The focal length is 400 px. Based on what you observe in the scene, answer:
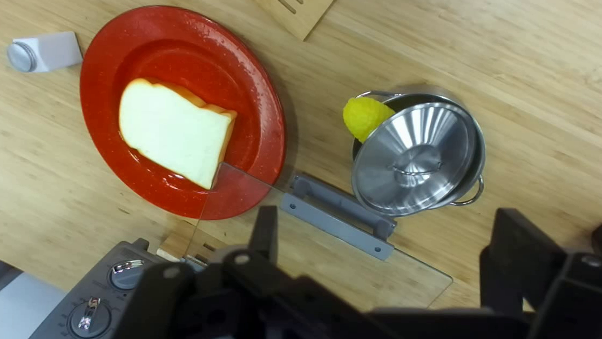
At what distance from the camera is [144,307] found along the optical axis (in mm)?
94

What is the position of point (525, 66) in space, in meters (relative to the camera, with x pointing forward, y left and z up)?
(0.367, -0.211, 0.097)

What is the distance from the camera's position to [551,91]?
37.2 cm

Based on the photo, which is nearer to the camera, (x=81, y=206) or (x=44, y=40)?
(x=44, y=40)

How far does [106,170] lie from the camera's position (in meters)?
0.562

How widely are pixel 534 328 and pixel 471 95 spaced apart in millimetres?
353

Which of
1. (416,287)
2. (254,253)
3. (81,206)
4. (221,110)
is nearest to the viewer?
(254,253)

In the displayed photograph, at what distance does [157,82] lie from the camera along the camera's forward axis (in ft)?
1.515

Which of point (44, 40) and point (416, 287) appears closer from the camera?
point (44, 40)

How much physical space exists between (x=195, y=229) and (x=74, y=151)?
20.5 centimetres

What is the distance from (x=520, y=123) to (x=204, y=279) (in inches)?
15.00

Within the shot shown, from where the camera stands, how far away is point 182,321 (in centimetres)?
10.1

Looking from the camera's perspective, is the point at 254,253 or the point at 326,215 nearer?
the point at 254,253

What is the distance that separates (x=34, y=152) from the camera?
0.583 m

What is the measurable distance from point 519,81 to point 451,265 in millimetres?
236

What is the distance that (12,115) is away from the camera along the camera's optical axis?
0.561 metres

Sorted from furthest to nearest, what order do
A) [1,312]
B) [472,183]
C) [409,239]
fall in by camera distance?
[1,312] → [409,239] → [472,183]

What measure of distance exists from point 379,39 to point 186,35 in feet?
0.666

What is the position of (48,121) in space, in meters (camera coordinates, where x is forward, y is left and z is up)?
(0.550, 0.342, 0.065)

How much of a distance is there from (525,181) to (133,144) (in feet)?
1.492

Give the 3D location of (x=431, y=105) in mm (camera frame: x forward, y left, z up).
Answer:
(329, -109, 53)

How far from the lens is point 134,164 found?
0.514 meters

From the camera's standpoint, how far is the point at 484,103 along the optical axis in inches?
15.40
